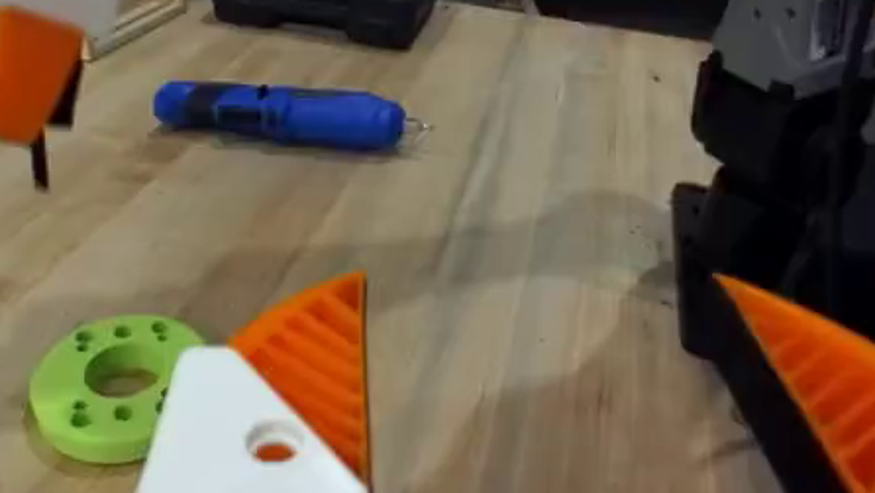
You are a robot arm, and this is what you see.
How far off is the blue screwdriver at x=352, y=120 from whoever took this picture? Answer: 56.8 centimeters.
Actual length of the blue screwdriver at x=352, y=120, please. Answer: 20.6 centimeters.
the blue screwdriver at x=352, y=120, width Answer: 4.2 centimeters.
